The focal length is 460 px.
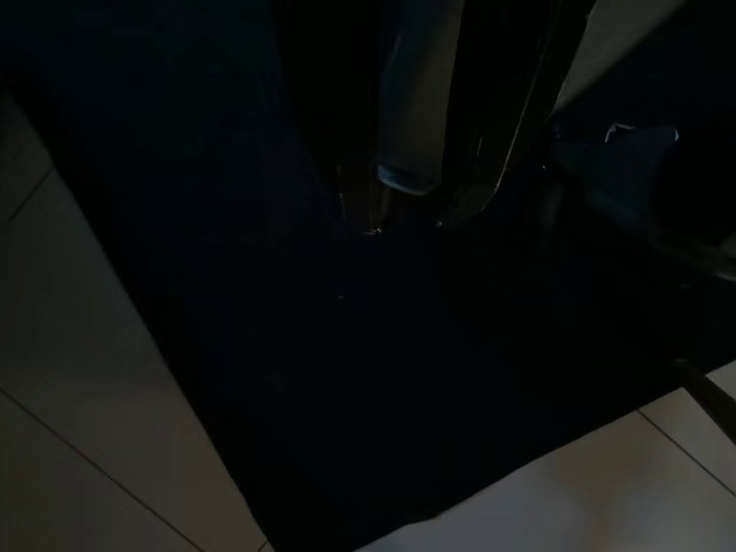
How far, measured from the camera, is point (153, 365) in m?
0.722

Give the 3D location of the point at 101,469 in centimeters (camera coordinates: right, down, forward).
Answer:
(-44.2, 31.0, 75.8)

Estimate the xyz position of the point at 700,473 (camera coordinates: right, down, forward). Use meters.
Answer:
(0.498, 0.282, 0.675)

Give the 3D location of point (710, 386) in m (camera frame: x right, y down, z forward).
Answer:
(0.451, 0.135, 0.594)

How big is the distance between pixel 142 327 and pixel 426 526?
0.543 meters

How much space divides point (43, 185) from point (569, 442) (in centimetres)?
89.8

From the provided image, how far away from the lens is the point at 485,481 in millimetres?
692

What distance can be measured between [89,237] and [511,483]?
75.8 centimetres

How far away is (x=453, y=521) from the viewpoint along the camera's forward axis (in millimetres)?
704

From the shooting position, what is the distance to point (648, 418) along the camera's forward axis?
2.202ft

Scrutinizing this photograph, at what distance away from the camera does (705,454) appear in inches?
26.47

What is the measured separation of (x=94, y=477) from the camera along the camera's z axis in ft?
2.498

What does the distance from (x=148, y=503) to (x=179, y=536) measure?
0.246ft

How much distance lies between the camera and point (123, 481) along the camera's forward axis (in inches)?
29.63

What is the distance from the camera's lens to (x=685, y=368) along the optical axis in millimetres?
646

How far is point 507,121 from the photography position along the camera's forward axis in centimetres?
6.6

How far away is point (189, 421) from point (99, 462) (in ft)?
0.612

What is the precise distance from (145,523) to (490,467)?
571 mm
